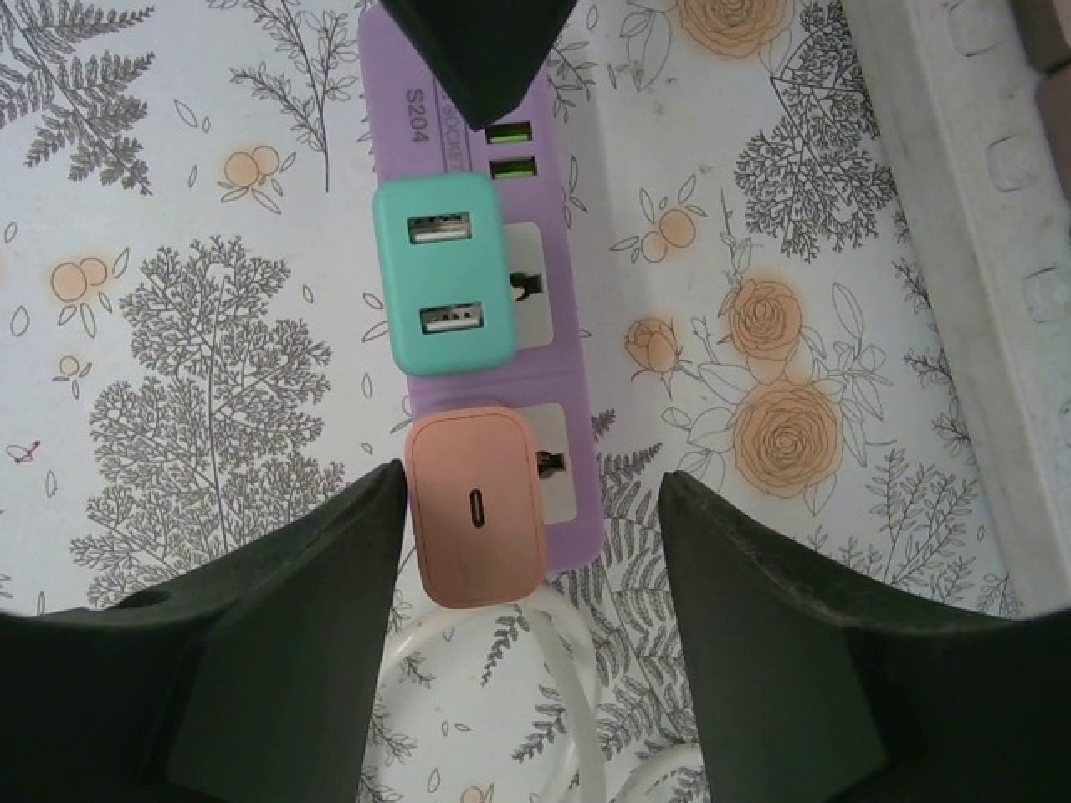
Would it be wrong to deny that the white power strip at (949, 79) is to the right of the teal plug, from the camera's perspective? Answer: Yes
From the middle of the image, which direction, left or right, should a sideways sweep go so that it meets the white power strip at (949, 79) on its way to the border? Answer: Right
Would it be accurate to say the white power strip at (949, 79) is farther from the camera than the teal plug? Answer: Yes
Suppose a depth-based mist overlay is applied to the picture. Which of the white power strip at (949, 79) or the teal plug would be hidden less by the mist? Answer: The teal plug
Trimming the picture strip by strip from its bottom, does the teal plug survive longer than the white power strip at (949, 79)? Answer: No
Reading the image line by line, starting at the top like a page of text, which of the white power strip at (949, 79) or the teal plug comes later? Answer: The teal plug
